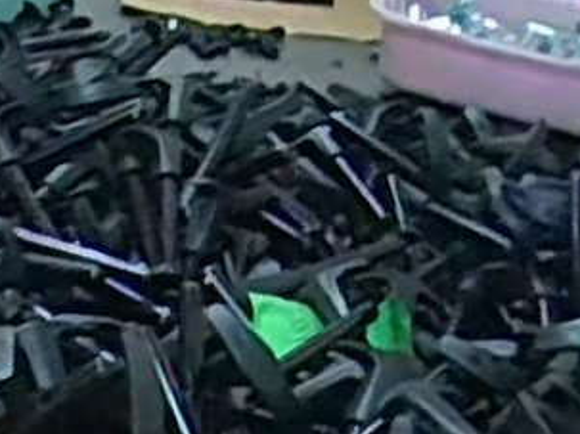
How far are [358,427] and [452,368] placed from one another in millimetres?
58

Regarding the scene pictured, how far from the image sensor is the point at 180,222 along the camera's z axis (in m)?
0.76

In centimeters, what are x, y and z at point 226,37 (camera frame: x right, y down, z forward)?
(-6.2, -17.6, 131.7)

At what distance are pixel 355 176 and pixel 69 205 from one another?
0.24 metres

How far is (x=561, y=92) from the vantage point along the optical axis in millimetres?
1029

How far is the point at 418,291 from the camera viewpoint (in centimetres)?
75.6

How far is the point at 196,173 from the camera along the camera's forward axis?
80.6 cm

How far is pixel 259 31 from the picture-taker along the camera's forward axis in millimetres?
1332

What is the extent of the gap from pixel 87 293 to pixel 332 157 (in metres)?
0.28

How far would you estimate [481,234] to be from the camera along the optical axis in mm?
838

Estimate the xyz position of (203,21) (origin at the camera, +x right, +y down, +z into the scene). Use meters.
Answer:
(-0.086, -0.195, 1.342)

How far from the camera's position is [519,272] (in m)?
0.82

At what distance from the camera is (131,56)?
98.9cm

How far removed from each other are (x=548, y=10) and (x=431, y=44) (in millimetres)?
258

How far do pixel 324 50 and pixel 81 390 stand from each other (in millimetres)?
866

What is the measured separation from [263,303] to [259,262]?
85 millimetres

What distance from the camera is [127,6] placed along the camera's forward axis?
1355mm

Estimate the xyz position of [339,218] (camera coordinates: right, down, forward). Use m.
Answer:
(0.031, 0.001, 0.851)
